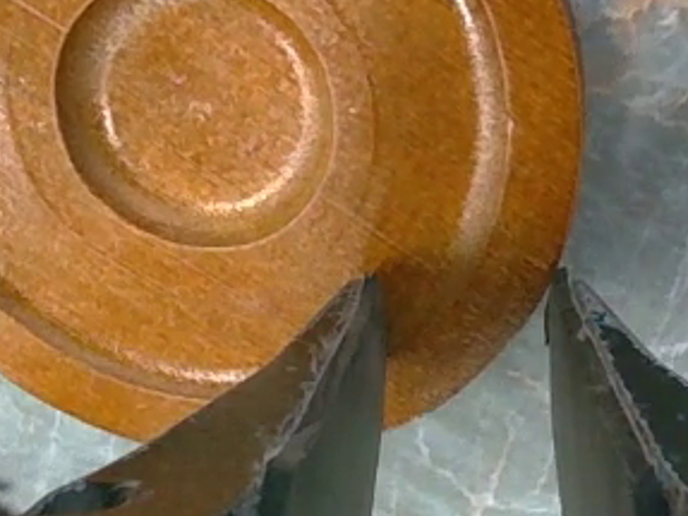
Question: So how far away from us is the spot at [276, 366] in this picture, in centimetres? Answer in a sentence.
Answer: It's about 11.0 centimeters away.

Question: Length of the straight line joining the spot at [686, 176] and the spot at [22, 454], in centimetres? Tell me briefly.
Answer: Roughly 12.5 centimeters.

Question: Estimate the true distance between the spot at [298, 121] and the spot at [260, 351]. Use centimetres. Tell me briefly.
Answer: ~3.7 centimeters

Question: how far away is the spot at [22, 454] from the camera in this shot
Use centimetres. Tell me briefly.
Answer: Looks like 19.4 centimeters.

